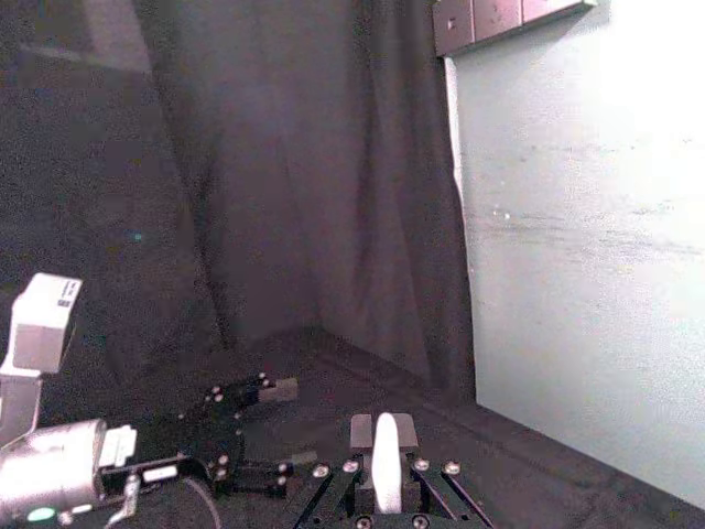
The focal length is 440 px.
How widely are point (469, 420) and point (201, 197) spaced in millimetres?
545

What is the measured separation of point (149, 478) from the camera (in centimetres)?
31.5

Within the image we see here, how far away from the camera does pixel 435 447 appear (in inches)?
18.44

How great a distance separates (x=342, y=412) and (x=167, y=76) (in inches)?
22.49

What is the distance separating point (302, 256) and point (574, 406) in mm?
563

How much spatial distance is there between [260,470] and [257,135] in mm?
586

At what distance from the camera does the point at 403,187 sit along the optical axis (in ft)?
2.762

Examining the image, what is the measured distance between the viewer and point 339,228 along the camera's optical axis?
84.0cm

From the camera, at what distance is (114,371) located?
0.704 meters

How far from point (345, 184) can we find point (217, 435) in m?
0.573

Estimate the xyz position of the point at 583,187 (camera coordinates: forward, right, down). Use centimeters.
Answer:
(66.4, 35.6, -11.9)

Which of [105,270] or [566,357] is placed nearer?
[105,270]

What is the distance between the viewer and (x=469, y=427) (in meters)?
0.493

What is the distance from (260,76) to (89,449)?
0.622 m

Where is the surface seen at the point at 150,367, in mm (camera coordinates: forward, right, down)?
(736, -344, 175)

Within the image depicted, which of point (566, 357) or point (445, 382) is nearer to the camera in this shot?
point (566, 357)

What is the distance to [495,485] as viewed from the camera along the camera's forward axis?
40.7 cm

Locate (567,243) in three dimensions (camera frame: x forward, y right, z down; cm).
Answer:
(70.6, 35.3, -3.6)

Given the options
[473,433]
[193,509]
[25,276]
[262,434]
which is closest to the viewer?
[193,509]

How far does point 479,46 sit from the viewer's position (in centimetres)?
73.5

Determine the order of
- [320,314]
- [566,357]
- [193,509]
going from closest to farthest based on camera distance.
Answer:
[193,509]
[566,357]
[320,314]

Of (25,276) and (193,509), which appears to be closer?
(193,509)

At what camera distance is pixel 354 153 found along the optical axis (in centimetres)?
81.1
